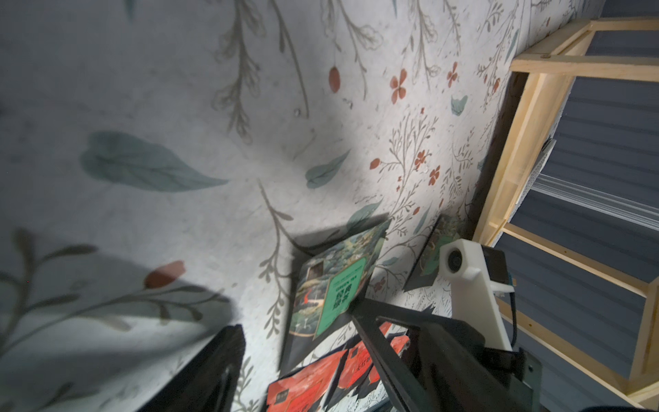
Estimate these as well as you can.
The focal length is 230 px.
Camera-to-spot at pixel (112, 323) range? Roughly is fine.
Looks like 3 inches.
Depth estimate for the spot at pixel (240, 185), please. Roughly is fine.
Its depth is about 3 inches.
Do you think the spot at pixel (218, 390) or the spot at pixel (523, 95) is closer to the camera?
It's the spot at pixel (218, 390).
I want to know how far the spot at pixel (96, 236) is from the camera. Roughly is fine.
Roughly 2 inches.
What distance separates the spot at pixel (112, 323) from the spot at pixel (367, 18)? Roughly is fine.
About 5 inches.
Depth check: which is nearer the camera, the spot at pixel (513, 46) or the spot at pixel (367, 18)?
The spot at pixel (367, 18), by the look of it.
